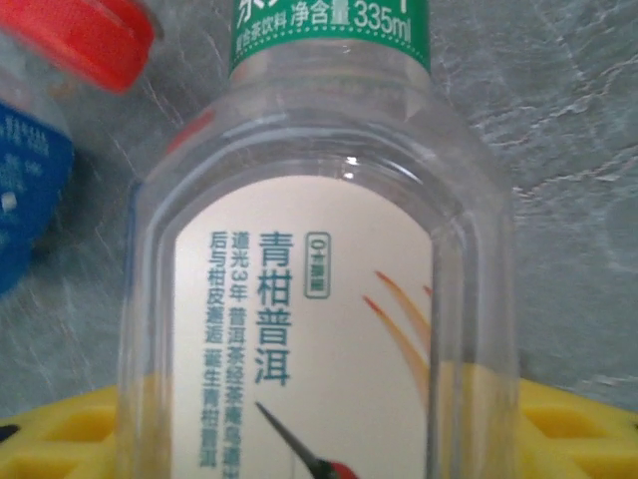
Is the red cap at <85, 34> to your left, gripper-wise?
Yep
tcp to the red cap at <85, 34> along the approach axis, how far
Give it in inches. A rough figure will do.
Around 1 in
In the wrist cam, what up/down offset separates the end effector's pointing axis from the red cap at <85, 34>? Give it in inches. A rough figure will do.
3 in up
